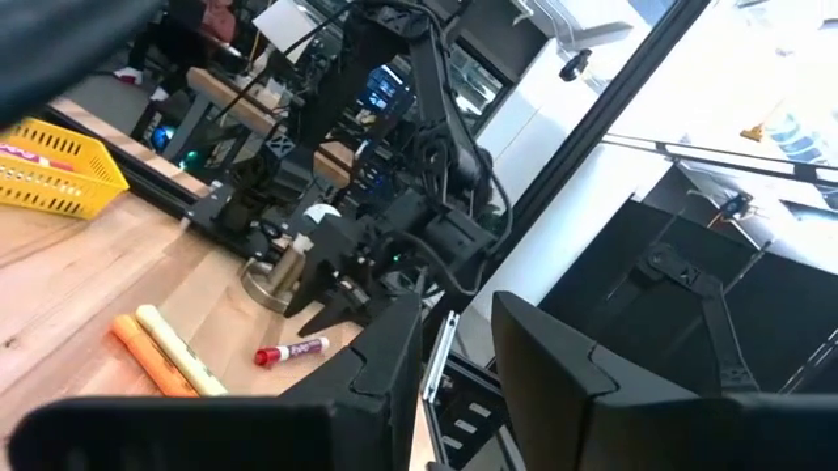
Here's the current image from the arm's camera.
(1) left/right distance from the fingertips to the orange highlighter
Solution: left by 8.9 inches
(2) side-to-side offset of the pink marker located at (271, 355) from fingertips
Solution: left by 7.0 inches
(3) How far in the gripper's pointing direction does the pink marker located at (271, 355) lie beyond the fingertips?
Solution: 11.8 inches
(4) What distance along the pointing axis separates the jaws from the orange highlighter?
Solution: 7.7 inches
